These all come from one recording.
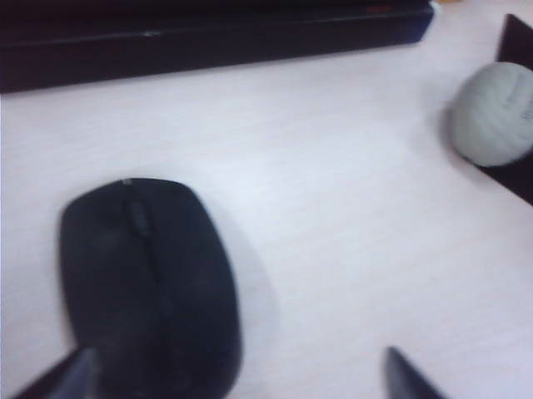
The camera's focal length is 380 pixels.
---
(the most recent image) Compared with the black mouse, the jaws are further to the right in the image.
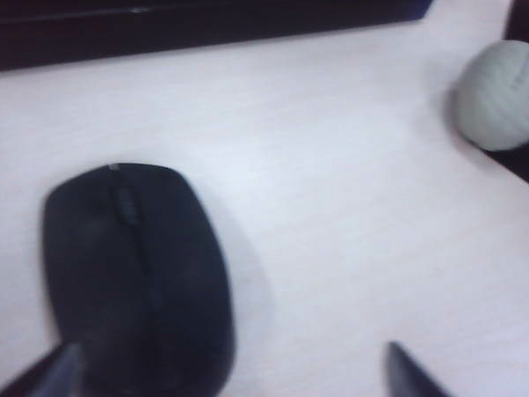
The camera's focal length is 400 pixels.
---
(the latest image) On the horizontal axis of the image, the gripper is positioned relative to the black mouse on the right.
